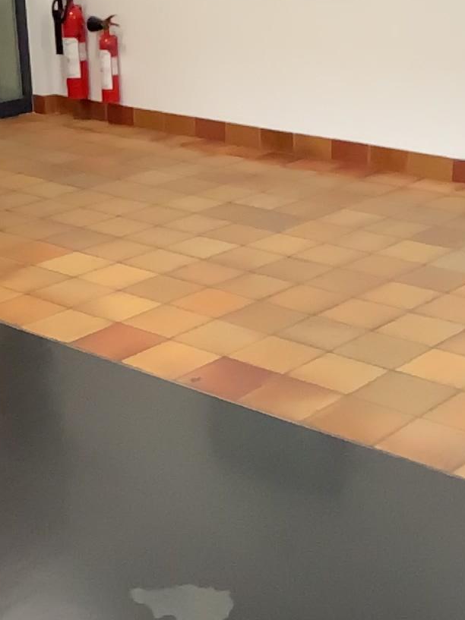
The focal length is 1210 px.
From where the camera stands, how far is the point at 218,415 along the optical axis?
356cm

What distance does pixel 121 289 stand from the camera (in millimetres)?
4559

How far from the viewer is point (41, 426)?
3478 mm

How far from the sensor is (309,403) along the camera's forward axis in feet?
11.9

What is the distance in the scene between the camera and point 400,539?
288cm
